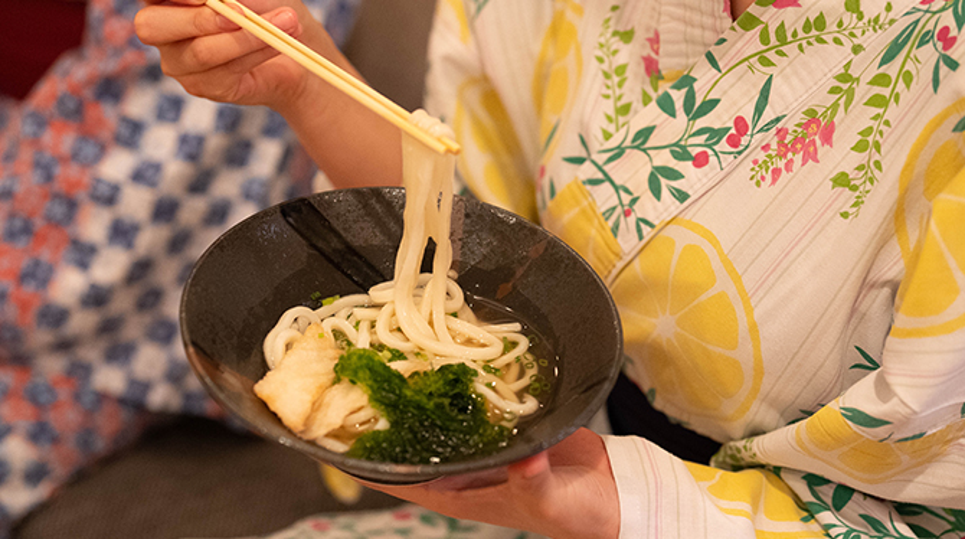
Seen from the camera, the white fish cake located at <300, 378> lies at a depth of 39.1 centimeters.
